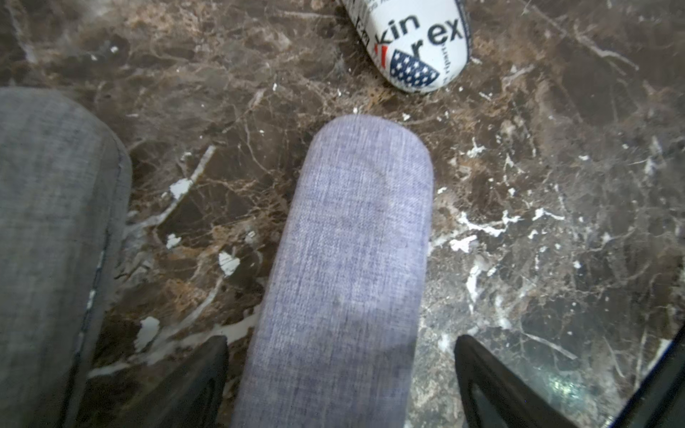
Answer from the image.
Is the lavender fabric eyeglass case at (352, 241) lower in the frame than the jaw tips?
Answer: no
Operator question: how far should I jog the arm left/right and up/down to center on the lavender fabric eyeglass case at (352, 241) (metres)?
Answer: 0.005 to the right, then 0.038 up
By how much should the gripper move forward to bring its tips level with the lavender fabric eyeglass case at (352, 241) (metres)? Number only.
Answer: 0.014
